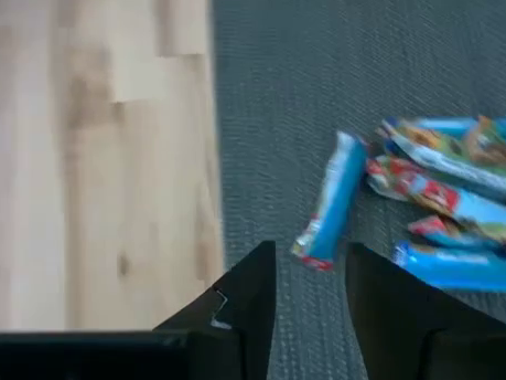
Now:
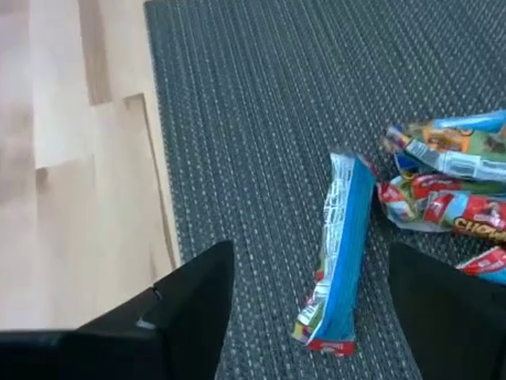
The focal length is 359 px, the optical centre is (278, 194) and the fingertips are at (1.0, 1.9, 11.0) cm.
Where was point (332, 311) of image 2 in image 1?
[321, 240]
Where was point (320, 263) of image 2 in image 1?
[317, 207]
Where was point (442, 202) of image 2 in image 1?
[408, 181]
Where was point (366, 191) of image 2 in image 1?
[358, 163]
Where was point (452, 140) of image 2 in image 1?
[426, 139]
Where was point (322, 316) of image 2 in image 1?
[313, 242]
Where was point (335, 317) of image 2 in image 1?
[322, 244]
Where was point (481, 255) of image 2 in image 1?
[425, 221]
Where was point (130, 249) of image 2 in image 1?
[183, 178]
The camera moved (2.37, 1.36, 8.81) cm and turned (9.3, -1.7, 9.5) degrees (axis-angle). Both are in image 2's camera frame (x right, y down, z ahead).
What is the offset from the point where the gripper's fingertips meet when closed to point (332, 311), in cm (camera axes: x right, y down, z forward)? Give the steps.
In image 1: (321, 240)
Lens distortion: small
Without the rotation = (321, 240) rotated by (-9.3, 1.7, -9.5) degrees = (346, 292)
Shift in y = 292 − 311 = -19 px
Pixels from centre = 292 − 194 = 98 px
Depth = (focal length × move down − pixels from centre × move ahead) ÷ shift = (359 × 1.36 − 98 × 8.81) ÷ (-19) = (488.24 − 863.38) ÷ (-19) = -375.14 ÷ (-19) = 19.7 cm
Right of the camera = (x − centre x) × depth ÷ focal length = (332 − 278) × 19.7 ÷ 359 = 3.0 cm
Down from the camera = (y − centre y) × depth ÷ focal length = (311 − 194) × 19.7 ÷ 359 = 6.4 cm
Offset = (right, down, depth) − fingertips = (3.0, 6.4, 19.7) − (1.0, 1.9, 11.0) = (2.0, 4.5, 8.7) cm
Between the fingers? no
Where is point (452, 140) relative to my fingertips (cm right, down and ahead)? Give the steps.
In image 1: (426, 139)
Lens distortion: small
Without the rotation = (426, 139) rotated by (-9.3, 1.7, -9.5) degrees = (430, 173)
Shift in y = 173 − 140 = 33 px
Pixels from centre = 173 − 194 = -21 px
Depth = (focal length × move down − pixels from centre × move ahead) ÷ shift = (359 × 1.36 − (-21) × 8.81) ÷ 33 = (488.24 − (-185.01)) ÷ 33 = 673.25 ÷ 33 = 20.4 cm
Right of the camera = (x − centre x) × depth ÷ focal length = (452 − 278) × 20.4 ÷ 359 = 9.9 cm
Down from the camera = (y − centre y) × depth ÷ focal length = (140 − 194) × 20.4 ÷ 359 = -3.1 cm
Offset = (right, down, depth) − fingertips = (9.9, -3.1, 20.4) − (1.0, 1.9, 11.0) = (8.9, -5.0, 9.4) cm
Between the fingers? no
